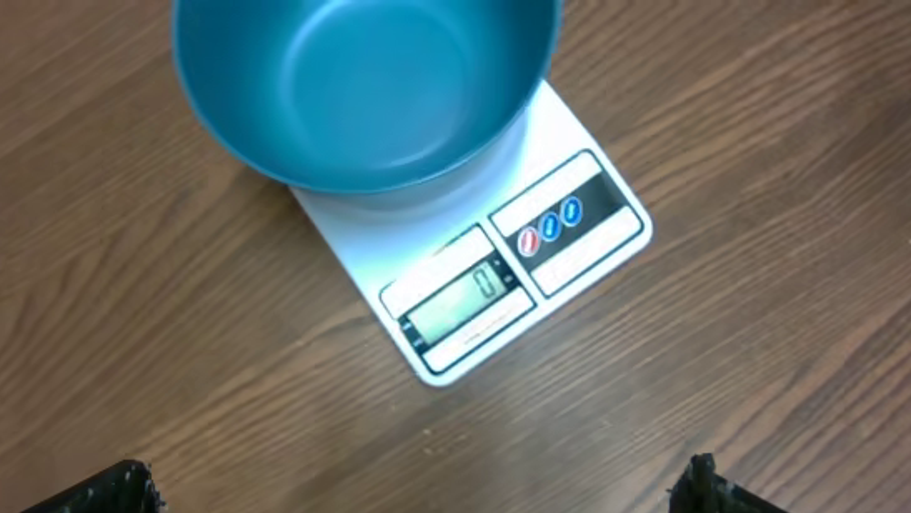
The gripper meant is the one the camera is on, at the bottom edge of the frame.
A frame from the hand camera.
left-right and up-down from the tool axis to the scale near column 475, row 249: Right 30 mm; down 31 mm
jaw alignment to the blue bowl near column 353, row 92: Left 35 mm; up 45 mm
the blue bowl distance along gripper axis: 238 mm
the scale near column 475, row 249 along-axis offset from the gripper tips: 203 mm
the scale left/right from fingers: Right 30 mm
